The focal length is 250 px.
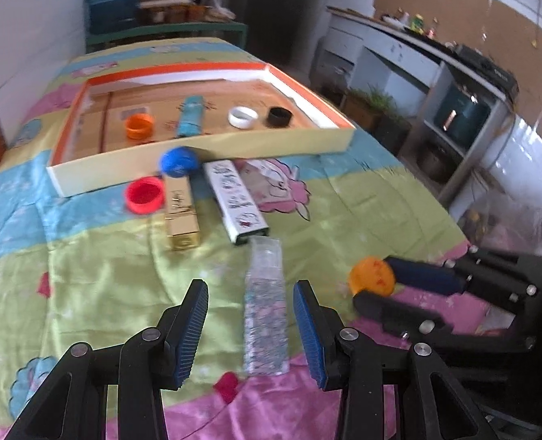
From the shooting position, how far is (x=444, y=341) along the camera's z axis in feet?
0.275

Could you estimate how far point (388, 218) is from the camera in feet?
0.719

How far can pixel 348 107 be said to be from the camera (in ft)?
4.568

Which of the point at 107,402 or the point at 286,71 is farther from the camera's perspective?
the point at 286,71

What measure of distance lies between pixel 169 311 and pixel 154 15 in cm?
134.5

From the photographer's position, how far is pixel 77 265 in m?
0.126

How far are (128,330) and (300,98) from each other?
1.115ft

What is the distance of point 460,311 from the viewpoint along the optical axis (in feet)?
0.532

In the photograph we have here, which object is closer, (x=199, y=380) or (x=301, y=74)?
(x=199, y=380)

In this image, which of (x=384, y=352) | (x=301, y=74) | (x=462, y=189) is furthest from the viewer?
(x=301, y=74)

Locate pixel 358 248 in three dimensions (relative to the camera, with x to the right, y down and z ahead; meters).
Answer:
(0.068, 0.022, 0.187)

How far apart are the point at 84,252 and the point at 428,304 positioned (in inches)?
10.08

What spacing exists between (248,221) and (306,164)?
104mm

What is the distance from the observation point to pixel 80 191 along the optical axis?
0.528 feet

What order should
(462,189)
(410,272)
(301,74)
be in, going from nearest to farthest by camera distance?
(410,272) → (462,189) → (301,74)

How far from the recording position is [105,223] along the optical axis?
0.498 feet

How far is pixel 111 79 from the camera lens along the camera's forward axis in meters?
0.268

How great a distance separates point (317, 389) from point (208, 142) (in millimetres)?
188

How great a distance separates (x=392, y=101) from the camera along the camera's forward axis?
130.0 cm

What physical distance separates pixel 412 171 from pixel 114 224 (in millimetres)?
1360

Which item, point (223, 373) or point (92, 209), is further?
point (92, 209)

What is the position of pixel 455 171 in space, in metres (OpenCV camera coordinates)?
(0.960, -0.249, 1.024)

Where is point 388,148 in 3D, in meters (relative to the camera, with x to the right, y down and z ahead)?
(0.665, -0.400, 1.268)
